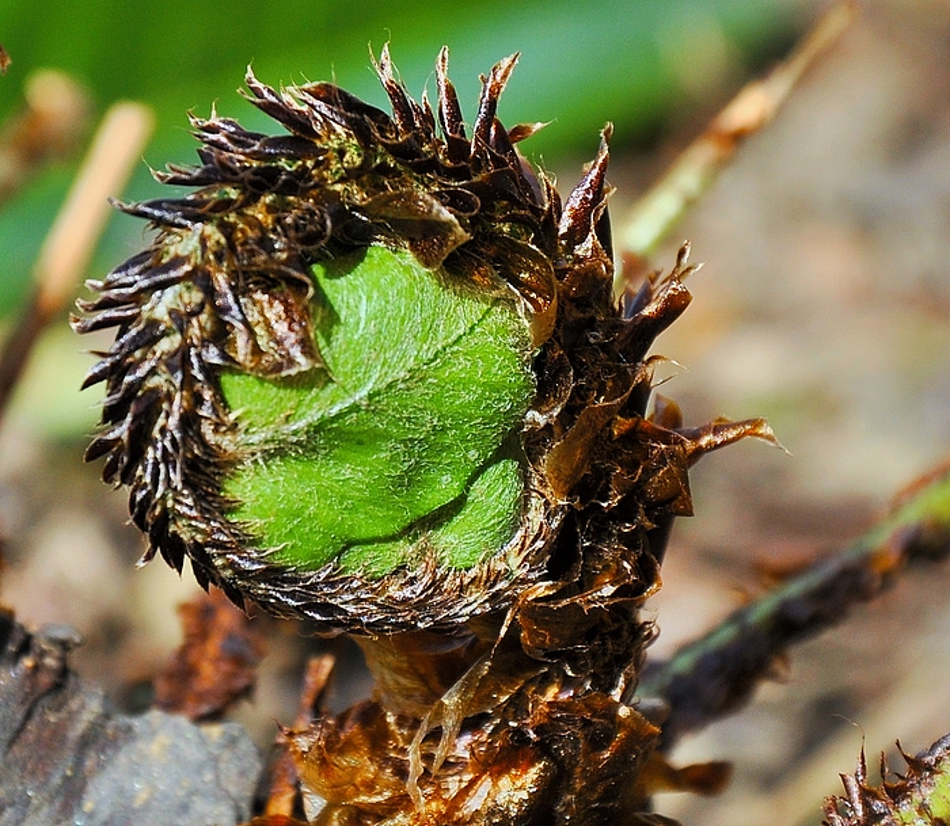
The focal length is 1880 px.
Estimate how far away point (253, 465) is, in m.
0.079
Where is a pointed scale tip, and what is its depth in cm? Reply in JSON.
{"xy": [585, 198], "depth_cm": 8.2}
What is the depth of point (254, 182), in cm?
7.7
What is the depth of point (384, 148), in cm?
7.8
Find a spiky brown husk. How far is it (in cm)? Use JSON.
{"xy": [265, 332], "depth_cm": 7.7}
